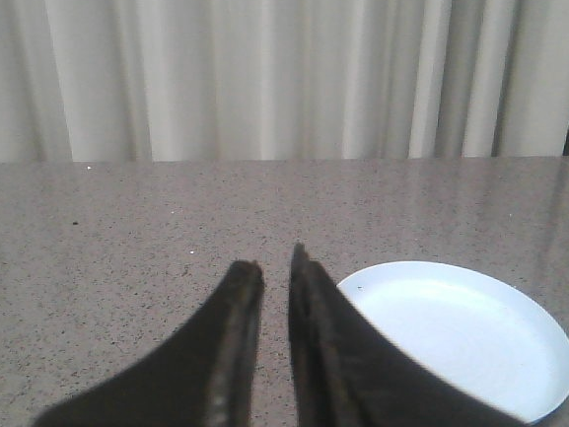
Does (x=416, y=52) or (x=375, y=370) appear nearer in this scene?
(x=375, y=370)

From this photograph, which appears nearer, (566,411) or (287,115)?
(566,411)

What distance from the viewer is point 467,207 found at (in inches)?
24.23

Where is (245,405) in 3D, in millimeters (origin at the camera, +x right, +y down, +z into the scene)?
(-7, 32, 82)

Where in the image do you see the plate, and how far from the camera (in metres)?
[462,335], 0.405 metres

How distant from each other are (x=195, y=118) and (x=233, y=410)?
73.1 centimetres

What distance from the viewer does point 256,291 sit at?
0.345 feet

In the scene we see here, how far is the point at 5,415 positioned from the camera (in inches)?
13.31

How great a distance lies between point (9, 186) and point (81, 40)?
23.4cm

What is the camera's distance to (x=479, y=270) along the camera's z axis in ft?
1.609

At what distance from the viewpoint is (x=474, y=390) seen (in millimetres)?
355

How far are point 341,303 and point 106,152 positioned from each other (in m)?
0.754

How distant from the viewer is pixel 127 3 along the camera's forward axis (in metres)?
0.688

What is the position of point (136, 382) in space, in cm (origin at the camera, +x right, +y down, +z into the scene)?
(-2.0, 2.3, 6.8)

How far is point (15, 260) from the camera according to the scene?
1.689 ft

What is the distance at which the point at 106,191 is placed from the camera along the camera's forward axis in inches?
26.43

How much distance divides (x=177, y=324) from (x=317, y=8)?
0.505m

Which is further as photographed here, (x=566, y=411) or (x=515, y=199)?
(x=515, y=199)
